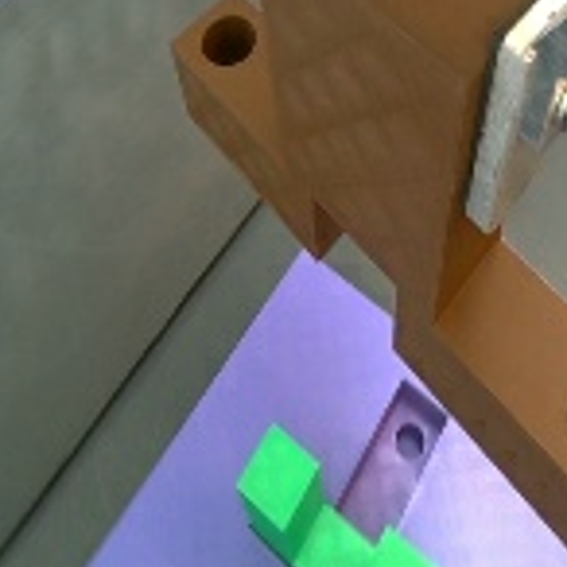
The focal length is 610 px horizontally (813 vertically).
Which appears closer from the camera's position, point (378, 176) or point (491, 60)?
point (491, 60)

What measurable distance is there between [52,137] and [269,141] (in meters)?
0.271

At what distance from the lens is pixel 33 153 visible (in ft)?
1.373

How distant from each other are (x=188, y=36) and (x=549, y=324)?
5.78 inches

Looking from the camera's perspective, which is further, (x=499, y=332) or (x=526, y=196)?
(x=526, y=196)

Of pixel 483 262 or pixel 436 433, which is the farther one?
pixel 436 433

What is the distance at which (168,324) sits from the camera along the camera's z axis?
1.581ft

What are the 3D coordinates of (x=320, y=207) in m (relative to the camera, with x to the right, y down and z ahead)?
(0.013, -0.019, 0.203)

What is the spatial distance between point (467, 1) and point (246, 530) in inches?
11.33

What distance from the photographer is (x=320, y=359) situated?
394 mm

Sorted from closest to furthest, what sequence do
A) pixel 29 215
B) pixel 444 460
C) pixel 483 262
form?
1. pixel 483 262
2. pixel 444 460
3. pixel 29 215

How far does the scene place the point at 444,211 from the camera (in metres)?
0.135

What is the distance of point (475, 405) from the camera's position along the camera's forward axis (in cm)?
17.4

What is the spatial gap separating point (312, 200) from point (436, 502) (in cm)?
20.7

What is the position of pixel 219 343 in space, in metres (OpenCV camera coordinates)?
(-0.047, 0.033, 0.470)

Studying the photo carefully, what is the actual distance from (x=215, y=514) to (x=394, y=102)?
0.900 ft

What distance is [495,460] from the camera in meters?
0.186

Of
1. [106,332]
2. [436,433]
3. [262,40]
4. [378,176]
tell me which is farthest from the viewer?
[106,332]

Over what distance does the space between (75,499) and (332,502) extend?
0.185m

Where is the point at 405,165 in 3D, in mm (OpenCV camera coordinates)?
(28, -21, 138)

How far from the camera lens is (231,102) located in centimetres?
21.1

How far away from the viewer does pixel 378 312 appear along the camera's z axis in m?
0.402

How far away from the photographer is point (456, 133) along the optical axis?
0.381 feet
